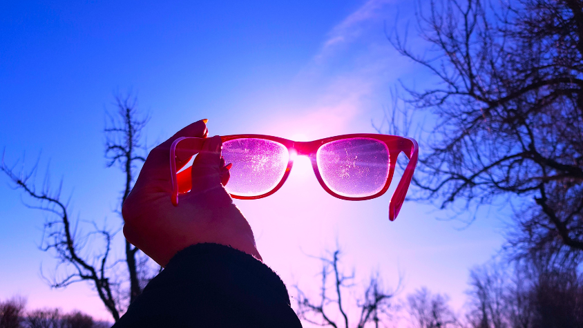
Using depth, how far is the sunglasses lens @ 354,166 from the pink sunglasses @ 327,158?
(A) 88mm
(B) 19mm
(C) 41mm
(D) 186mm
Answer: (B) 19mm
What's the camera's distance to the pink sunglasses @ 327,158?
(A) 299mm
(B) 642mm
(C) 139mm
Answer: (A) 299mm
Find the distance between the sunglasses lens @ 354,166 and the camera.
(A) 297mm
(B) 175mm
(C) 103mm
Answer: (A) 297mm
What's the distance between point 262,170 and point 345,177?
(A) 58mm
(B) 122mm
Answer: (A) 58mm
Taking 570mm as the threshold, is point 262,170 beyond it from the camera?
(A) Yes
(B) No
Answer: (B) No
depth of point 350,181
(A) 653mm
(B) 300mm
Answer: (B) 300mm
